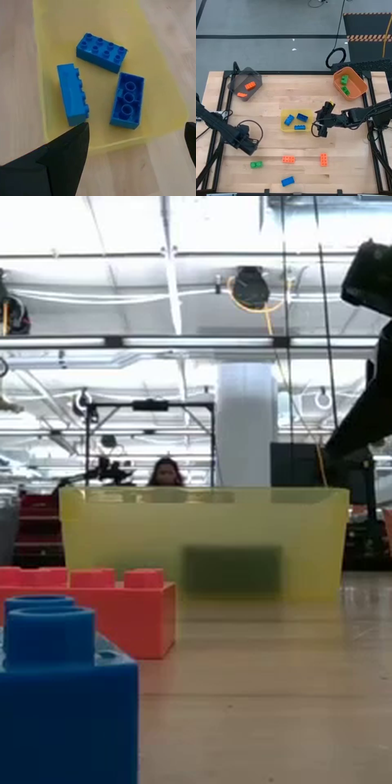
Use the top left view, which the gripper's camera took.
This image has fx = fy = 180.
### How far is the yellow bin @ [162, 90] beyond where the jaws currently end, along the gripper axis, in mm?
144

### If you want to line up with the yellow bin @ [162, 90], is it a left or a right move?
right

